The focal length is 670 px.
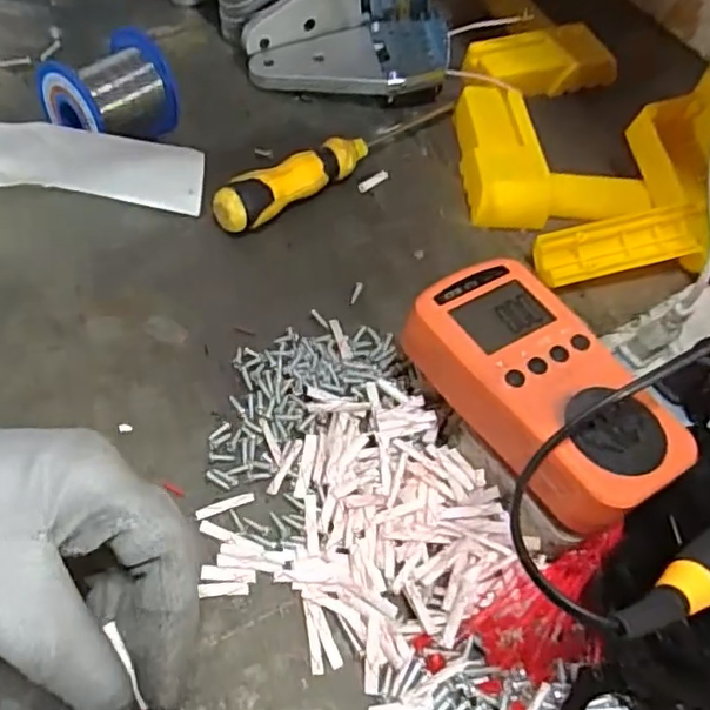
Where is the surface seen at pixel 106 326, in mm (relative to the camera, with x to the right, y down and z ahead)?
(-138, -15, 353)

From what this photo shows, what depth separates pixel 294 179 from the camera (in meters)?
0.419

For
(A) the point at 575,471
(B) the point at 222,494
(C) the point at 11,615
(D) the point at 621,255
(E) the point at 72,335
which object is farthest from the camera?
(D) the point at 621,255

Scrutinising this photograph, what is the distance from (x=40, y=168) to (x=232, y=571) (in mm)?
258

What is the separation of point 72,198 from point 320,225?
0.506 ft

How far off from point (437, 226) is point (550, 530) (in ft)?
0.709

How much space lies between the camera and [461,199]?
18.47 inches

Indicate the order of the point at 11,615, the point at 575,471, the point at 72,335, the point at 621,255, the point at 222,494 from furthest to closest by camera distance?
the point at 621,255, the point at 72,335, the point at 222,494, the point at 575,471, the point at 11,615

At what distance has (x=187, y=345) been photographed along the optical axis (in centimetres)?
35.8

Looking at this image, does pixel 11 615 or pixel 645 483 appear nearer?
pixel 11 615

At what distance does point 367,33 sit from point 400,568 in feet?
1.323

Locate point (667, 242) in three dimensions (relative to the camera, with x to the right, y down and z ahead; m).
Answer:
(0.189, -0.067, 0.463)

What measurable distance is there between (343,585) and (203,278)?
194 millimetres

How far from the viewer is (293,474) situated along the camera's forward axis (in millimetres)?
320

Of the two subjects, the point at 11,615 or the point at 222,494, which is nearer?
the point at 11,615

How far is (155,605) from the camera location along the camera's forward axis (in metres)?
0.189

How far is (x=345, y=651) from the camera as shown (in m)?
0.284

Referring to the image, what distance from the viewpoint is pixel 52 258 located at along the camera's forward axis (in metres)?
0.374

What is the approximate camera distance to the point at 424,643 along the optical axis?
28.8 centimetres

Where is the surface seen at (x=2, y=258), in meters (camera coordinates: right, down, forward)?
(-0.205, -0.055, 0.367)

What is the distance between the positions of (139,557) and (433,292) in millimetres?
188

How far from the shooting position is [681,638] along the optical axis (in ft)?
0.952
